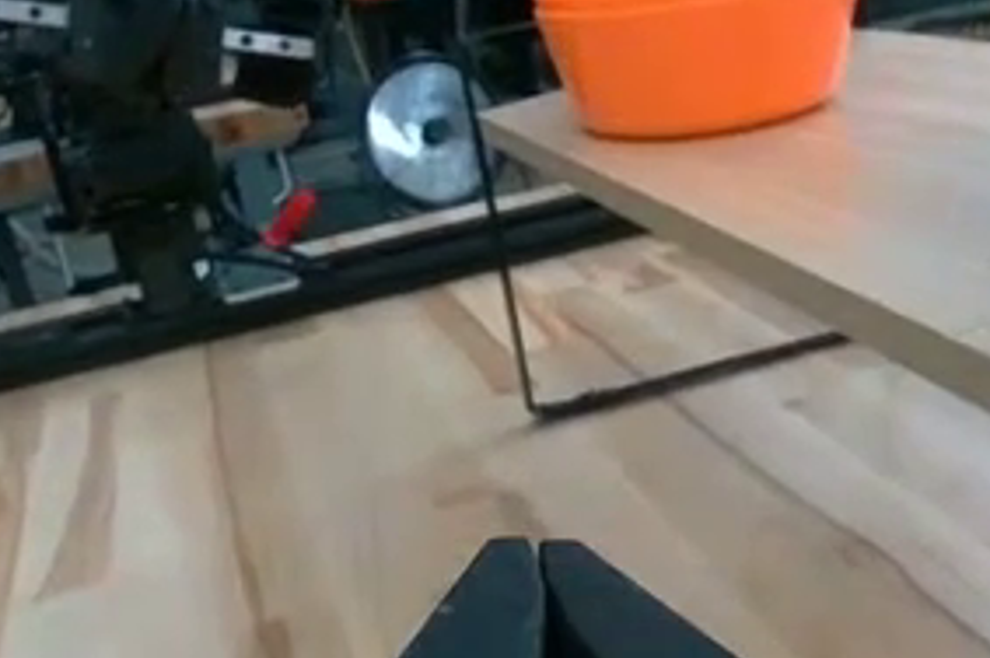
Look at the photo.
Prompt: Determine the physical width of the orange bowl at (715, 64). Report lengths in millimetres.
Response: 45 millimetres or so.

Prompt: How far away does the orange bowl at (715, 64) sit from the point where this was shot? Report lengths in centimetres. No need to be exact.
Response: 38 centimetres from the camera.

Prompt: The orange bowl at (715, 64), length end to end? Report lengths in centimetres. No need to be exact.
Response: close to 10 centimetres

